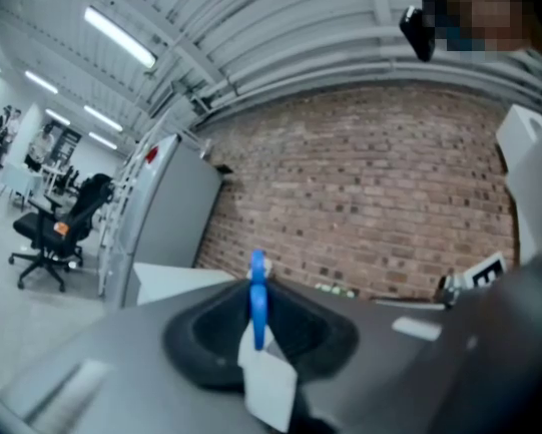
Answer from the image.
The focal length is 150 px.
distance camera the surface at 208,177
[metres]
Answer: approx. 1.116 metres
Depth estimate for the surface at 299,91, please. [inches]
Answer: approx. 49.0 inches
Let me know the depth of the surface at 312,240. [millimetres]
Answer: approx. 829 millimetres
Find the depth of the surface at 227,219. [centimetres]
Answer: approx. 116.7 centimetres
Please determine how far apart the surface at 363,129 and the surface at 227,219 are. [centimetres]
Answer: approx. 118.0 centimetres
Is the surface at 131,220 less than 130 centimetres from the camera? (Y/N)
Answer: Y
